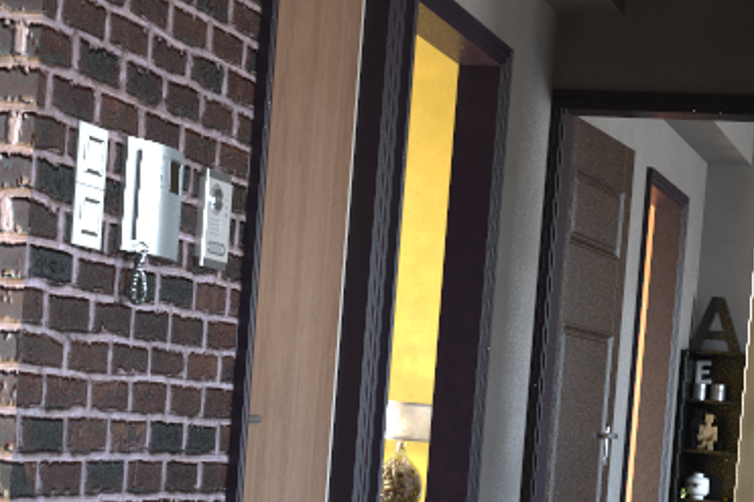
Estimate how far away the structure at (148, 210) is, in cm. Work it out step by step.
Edges: (153, 141), (143, 301)
Actual span ≈ 36.8 cm
Span in pixels = √((153 - 143)² + (301 - 141)²) = 160 px
Focal length ≈ 1800 px
Depth = focal length × actual span / span in pixels = 1800 × 36.8 / 160 = 414.0 cm
